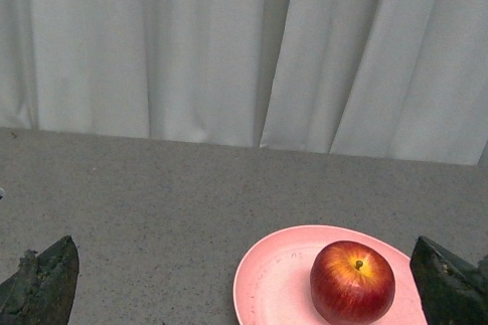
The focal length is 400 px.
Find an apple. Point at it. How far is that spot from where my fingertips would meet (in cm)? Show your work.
Where the fingertips would meet: at (244, 247), depth ≈ 10.2 cm
Apple: at (352, 284), depth ≈ 37.2 cm
Forward = object depth − fingertip depth = 37.2 − 10.2 = 27.0 cm
Right of the fingertips ≈ 12.8 cm
Down from the fingertips ≈ 8.4 cm
Straight-line distance = √(forward² + right² + down²) = √(27.0² + 12.8² + 8.4²) = 31.0 cm
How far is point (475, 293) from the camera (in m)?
0.077
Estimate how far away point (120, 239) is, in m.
0.514
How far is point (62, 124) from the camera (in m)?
0.756
